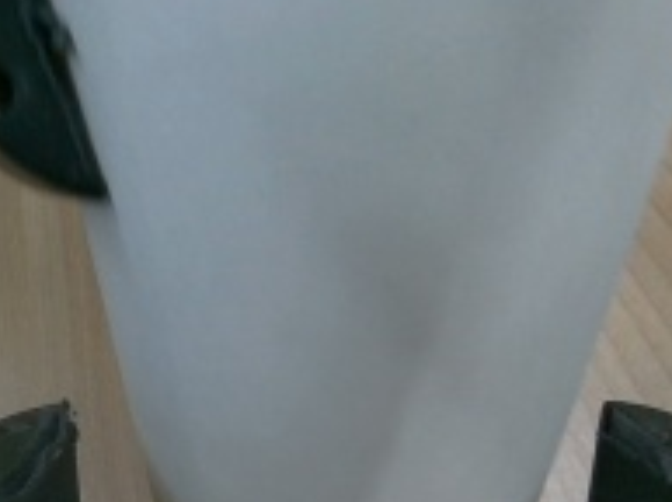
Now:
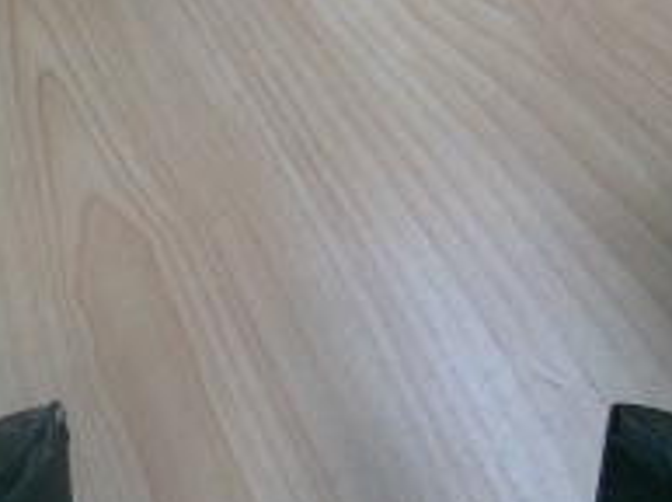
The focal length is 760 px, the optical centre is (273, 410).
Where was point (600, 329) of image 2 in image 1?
out of view
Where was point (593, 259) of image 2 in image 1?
out of view
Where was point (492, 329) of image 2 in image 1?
hidden
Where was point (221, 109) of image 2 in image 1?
hidden
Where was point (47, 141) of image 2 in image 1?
hidden
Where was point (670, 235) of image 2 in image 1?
out of view
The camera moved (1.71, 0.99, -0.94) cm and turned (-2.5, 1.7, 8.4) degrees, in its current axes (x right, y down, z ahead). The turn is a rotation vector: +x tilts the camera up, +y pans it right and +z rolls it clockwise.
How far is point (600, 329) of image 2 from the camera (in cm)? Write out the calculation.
Match in image 1: out of view, so can't triangulate
Depth by eye ~ 16.9 cm
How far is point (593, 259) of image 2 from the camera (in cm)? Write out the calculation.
Match in image 1: out of view, so can't triangulate
Depth by eye ~ 17.7 cm
